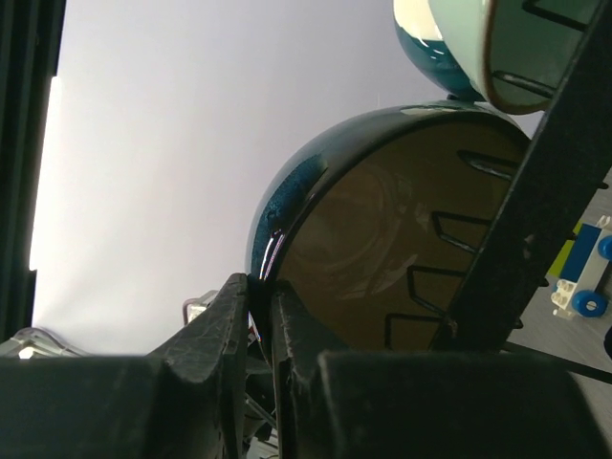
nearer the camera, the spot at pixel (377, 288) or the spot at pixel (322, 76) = the spot at pixel (377, 288)
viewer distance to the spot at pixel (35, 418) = 29 millimetres
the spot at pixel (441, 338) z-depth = 125 millimetres
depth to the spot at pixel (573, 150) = 104 millimetres
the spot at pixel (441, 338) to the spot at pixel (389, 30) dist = 681 millimetres
